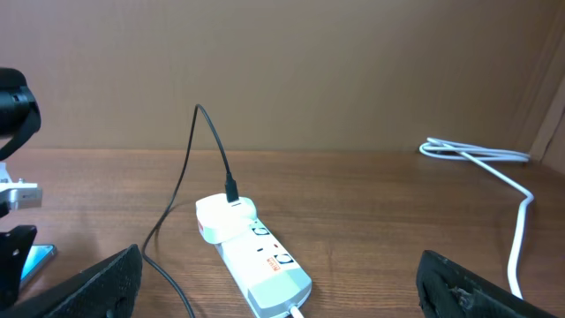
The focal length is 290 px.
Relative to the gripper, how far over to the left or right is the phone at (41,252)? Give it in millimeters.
Left by 289mm.
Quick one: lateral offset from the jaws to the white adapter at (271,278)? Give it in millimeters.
Left by 9mm.
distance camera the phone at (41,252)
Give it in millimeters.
343mm.
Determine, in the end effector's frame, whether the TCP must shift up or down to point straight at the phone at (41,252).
Down.
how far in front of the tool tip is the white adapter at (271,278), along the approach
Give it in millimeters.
143mm.
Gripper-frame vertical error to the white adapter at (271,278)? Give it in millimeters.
Down by 162mm.
